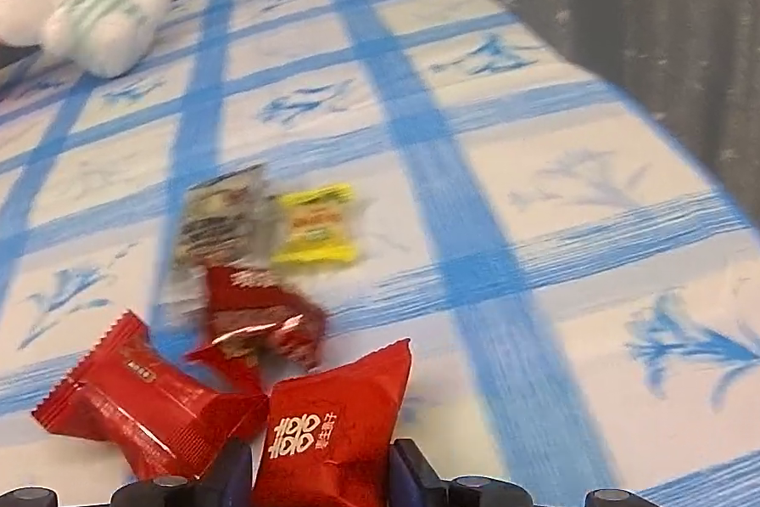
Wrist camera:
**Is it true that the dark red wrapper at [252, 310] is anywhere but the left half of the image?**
no

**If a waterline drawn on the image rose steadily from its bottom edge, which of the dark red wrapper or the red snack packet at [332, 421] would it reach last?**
the dark red wrapper

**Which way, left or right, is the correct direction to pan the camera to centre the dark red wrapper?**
left

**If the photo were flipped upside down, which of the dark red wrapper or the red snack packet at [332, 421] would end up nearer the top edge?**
the red snack packet

